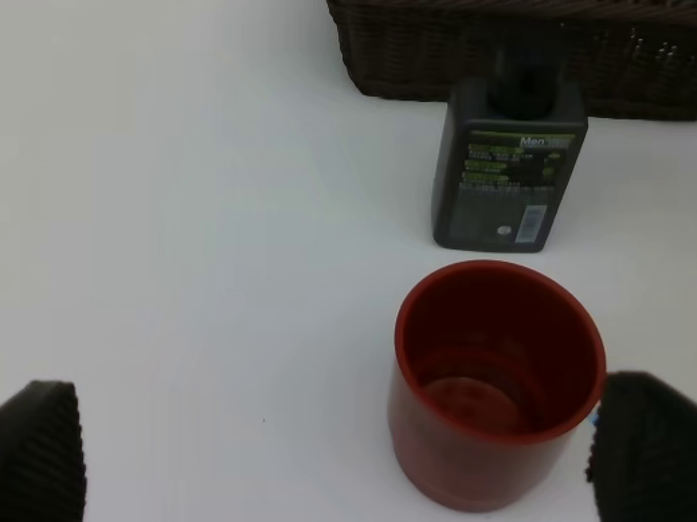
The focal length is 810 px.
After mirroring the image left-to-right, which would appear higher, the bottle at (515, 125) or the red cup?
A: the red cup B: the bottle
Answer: B
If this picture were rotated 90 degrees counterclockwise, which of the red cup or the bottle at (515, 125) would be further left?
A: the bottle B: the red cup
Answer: A
